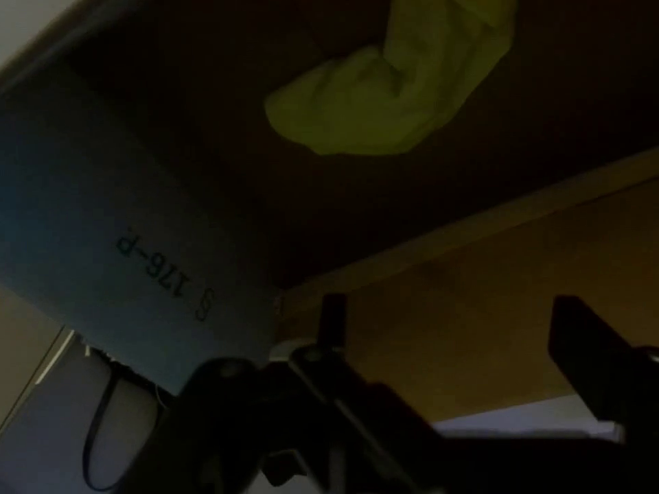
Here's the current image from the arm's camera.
Would you say the surface at (230, 106) is behind the yellow fabric at (390, 99), depth-wise, from the camera's view? (Y/N)
Y
How far away from the viewer does the surface at (279, 136) sit? I need it in m. Round it. Leave out the unit.
0.50
The surface at (22, 418) is how far from the camera? I need it in m. Round it. Leave out the unit.
0.85
